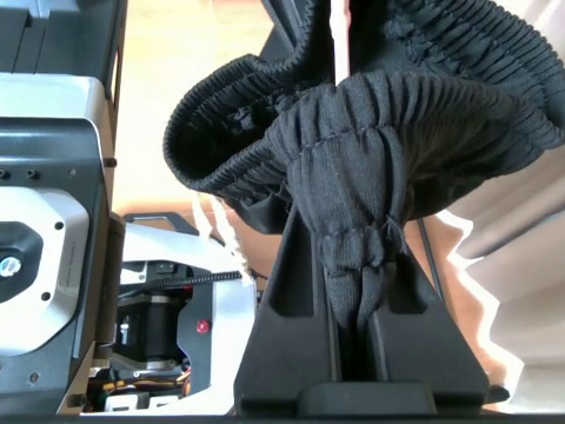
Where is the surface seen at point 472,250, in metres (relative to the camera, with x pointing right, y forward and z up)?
(0.571, 1.096, -0.115)

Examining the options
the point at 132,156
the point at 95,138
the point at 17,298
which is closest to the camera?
the point at 17,298

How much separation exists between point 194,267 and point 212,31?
1.05 metres

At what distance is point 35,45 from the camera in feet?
1.31

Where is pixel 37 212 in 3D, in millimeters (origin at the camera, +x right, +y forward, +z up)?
(-215, 345, -1)

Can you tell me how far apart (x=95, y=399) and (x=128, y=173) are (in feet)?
2.28

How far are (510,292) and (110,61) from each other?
1.09 metres

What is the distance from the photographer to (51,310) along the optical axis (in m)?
0.32

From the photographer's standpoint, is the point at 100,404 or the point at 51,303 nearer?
the point at 51,303

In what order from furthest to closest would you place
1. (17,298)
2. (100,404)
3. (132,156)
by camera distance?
(132,156) > (100,404) > (17,298)

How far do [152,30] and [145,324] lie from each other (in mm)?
1185

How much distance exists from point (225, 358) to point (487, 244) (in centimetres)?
75.7

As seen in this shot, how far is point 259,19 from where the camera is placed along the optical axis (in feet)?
5.14

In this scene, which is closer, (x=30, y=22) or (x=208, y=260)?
(x=30, y=22)

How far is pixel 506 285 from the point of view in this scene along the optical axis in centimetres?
101.1

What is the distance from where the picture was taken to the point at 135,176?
130.6cm

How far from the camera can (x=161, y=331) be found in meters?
0.93

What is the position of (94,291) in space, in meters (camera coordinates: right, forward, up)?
(-0.177, 0.370, -0.076)

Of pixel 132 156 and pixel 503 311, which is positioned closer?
pixel 503 311

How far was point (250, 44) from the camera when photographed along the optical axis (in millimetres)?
1518

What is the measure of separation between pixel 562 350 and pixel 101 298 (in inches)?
38.20

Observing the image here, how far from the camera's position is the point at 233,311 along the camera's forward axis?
0.91m

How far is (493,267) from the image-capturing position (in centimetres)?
99.8
